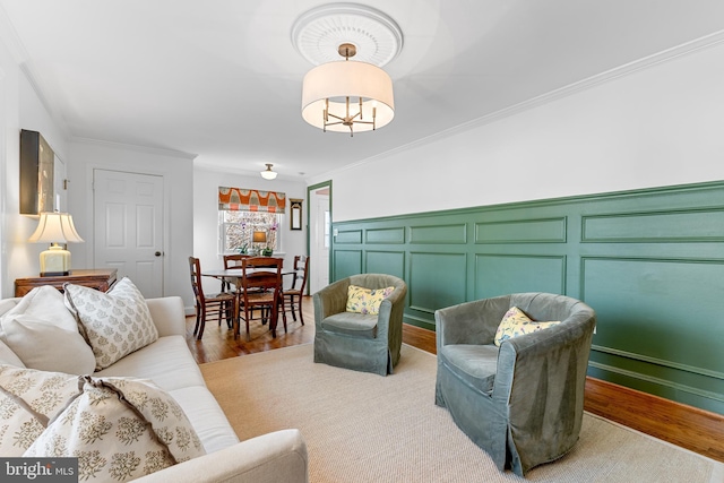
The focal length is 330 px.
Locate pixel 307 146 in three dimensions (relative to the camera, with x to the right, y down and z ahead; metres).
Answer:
(-0.72, -1.25, 4.38)

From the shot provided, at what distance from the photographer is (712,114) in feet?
7.00

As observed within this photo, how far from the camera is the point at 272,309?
3838 mm

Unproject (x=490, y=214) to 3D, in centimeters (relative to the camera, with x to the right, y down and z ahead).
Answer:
(131, -28, 339)

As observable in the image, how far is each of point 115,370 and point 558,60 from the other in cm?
331

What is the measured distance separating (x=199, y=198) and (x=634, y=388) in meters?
6.07

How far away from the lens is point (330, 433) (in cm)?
190

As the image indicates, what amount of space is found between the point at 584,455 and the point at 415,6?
2506mm

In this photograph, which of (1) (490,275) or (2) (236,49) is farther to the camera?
(1) (490,275)

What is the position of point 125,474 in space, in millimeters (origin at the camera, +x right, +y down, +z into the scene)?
(-443, 435, 622)

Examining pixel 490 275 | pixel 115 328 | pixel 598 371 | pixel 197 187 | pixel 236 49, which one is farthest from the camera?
pixel 197 187

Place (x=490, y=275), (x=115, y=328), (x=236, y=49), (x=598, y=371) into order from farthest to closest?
(x=490, y=275) → (x=598, y=371) → (x=236, y=49) → (x=115, y=328)

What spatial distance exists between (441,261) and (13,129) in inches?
150

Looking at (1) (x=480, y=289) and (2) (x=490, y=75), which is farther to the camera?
(1) (x=480, y=289)

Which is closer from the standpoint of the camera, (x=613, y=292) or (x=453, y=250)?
(x=613, y=292)

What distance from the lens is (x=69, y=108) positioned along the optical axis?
3.19 m

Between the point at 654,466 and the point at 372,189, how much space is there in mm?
4061

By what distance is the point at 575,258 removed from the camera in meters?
2.75

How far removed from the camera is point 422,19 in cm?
188

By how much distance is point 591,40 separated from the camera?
209 centimetres

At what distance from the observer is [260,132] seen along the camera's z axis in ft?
12.6

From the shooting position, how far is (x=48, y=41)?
2.12 m

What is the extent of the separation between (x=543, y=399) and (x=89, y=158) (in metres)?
5.43
